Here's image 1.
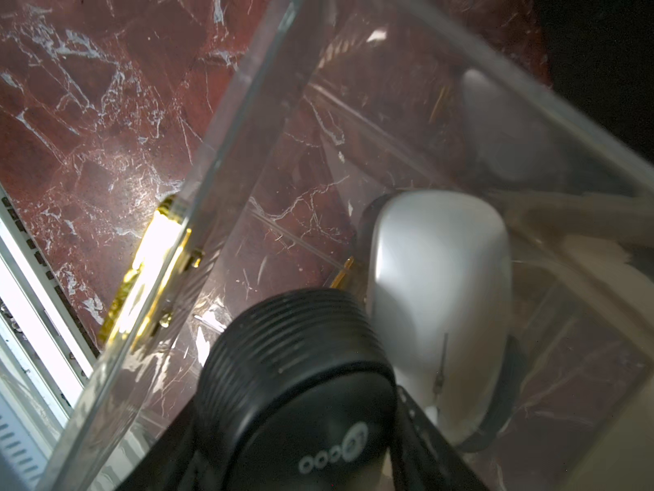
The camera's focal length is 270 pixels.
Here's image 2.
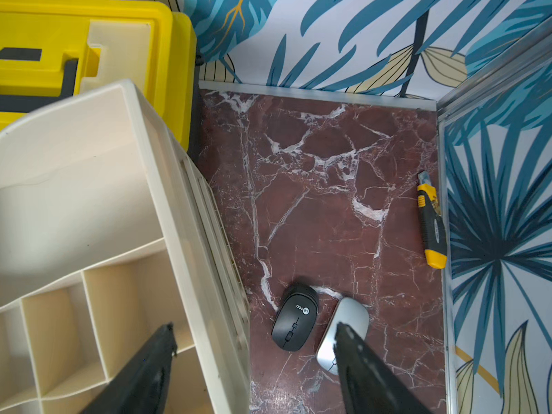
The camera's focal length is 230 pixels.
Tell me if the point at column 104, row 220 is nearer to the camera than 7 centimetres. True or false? false
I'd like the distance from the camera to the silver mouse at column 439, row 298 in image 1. Estimated at 11.1 centimetres.
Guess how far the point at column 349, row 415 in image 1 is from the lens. Around 7.2 centimetres.
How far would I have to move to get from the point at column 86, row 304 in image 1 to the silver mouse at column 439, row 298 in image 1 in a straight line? That's roughly 32.3 centimetres.
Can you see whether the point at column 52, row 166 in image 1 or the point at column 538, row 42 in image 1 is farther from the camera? The point at column 538, row 42 in image 1 is the farther one.
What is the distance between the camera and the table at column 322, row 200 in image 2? 43.1 centimetres from the camera.
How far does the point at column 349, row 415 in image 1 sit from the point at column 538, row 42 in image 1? Best guess: 38.5 centimetres.
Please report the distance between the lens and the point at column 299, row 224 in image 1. Roughly 28.5 centimetres.
